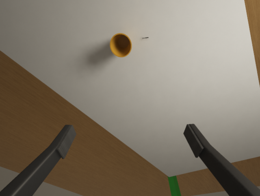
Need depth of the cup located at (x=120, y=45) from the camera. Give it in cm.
about 40.8 cm
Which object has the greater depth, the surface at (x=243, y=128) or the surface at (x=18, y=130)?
the surface at (x=18, y=130)
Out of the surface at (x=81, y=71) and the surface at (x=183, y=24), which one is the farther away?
the surface at (x=81, y=71)
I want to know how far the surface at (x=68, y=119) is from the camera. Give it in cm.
about 164.2 cm
